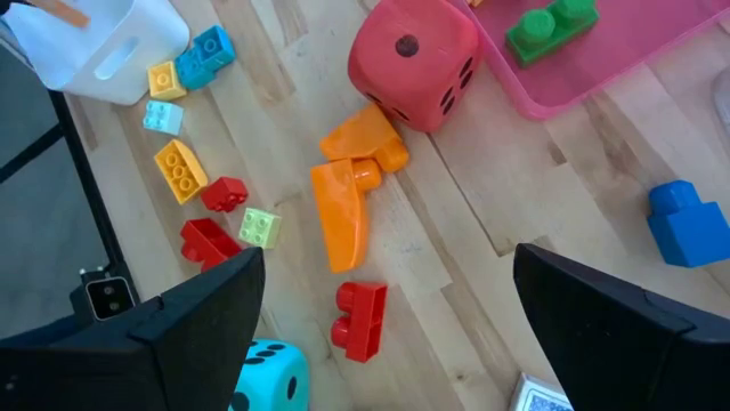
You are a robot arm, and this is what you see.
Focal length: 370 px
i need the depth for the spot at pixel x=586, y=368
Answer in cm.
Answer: 8.2 cm
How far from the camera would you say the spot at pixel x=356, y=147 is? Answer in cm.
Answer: 32.4 cm
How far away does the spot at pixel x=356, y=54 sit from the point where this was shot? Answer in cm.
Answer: 27.6 cm
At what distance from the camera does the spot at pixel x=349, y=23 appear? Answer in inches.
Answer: 14.5 in
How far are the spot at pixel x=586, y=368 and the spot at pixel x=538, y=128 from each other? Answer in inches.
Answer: 10.7 in
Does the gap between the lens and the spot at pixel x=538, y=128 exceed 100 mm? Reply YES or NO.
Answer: YES
